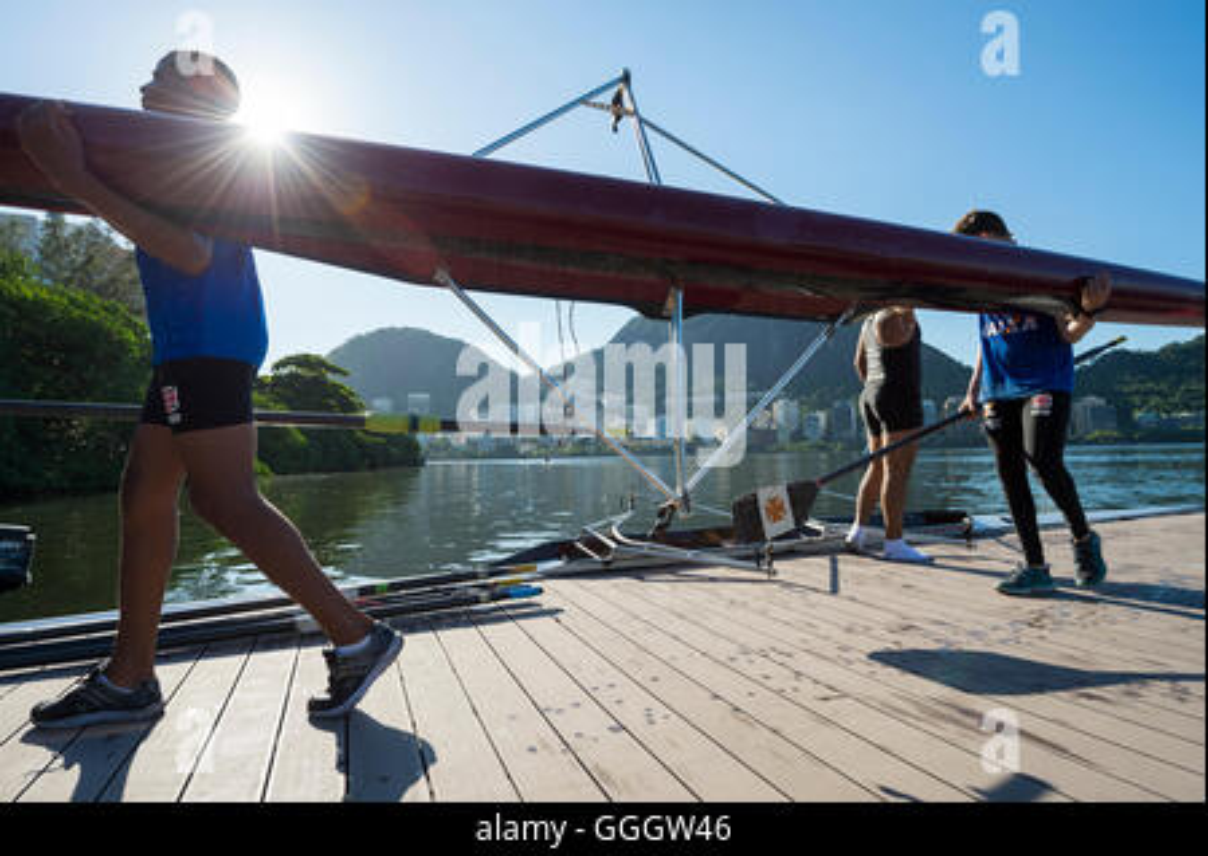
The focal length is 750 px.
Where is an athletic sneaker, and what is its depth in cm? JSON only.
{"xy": [100, 704], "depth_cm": 177.7}
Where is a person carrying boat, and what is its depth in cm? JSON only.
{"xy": [191, 422], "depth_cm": 168.0}
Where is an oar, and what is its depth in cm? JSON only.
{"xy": [812, 487], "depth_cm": 350.6}
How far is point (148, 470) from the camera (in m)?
1.78
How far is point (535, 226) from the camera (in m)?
1.40
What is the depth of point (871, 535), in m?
3.89
